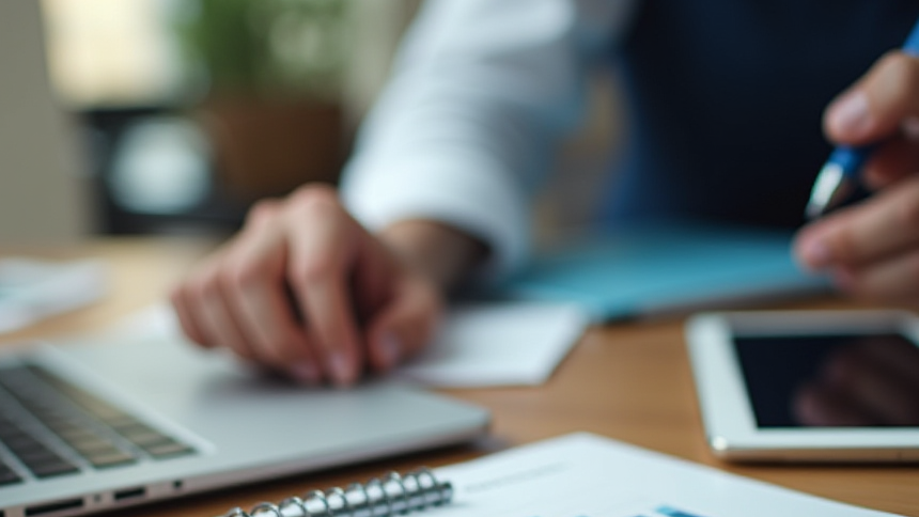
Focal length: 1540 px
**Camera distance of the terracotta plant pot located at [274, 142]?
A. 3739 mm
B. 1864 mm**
B

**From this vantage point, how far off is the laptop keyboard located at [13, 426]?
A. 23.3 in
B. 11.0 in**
A

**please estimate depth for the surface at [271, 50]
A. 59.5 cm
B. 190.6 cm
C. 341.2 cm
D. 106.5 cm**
B

